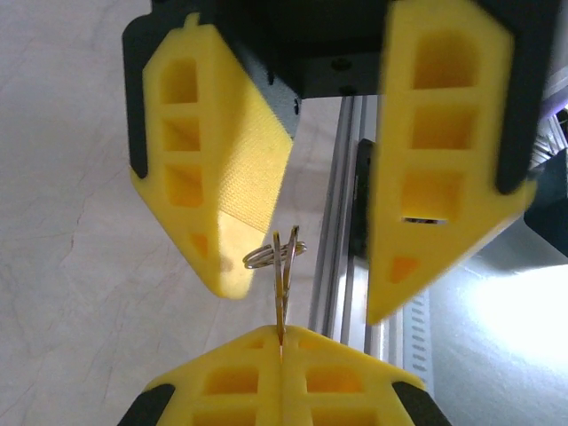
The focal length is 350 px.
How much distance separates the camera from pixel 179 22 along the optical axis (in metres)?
0.078

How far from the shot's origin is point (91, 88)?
39.3 cm

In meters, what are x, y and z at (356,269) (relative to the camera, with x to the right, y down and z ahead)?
(0.093, 0.066, 0.418)

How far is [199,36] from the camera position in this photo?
7.5 centimetres

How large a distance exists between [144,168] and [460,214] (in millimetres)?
70

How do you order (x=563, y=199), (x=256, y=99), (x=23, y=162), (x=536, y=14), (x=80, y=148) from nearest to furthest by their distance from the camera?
(x=536, y=14) → (x=256, y=99) → (x=23, y=162) → (x=80, y=148) → (x=563, y=199)

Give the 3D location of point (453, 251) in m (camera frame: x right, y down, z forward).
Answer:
(0.032, 0.007, 0.063)

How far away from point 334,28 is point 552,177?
697mm

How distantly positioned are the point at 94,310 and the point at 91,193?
0.113 m

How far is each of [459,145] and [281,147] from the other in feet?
0.190

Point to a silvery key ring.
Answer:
(266, 256)

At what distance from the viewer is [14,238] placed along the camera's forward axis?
29.2cm

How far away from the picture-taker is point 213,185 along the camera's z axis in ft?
0.258

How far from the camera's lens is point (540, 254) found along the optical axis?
58.4 cm

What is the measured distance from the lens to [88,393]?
0.859ft

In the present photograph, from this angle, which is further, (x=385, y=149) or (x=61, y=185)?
(x=61, y=185)

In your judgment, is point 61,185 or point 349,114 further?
point 349,114

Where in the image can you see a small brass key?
(283, 297)

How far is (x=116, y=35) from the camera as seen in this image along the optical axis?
447mm
